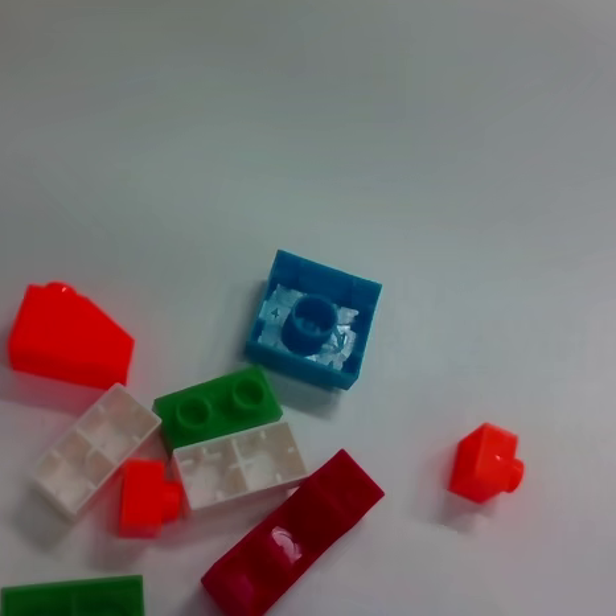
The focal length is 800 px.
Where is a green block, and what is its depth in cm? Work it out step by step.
Pixel: (237, 401)
Edges: (162, 427), (271, 391)
Span in the image = √((271 − 162)² + (427 − 391)²) = 115 px
Real span ≈ 2.9 cm
Depth = focal length × real span ÷ span in the image = 800 × 2.9 ÷ 115 = 20.2 cm
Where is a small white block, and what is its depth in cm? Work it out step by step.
Pixel: (116, 424)
Edges: (49, 499), (137, 402)
Span in the image = √((137 − 49)² + (499 − 402)²) = 131 px
Real span ≈ 3.1 cm
Depth = focal length × real span ÷ span in the image = 800 × 3.1 ÷ 131 = 18.9 cm
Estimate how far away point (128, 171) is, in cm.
24.7
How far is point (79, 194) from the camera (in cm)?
24.1
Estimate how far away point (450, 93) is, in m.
0.279
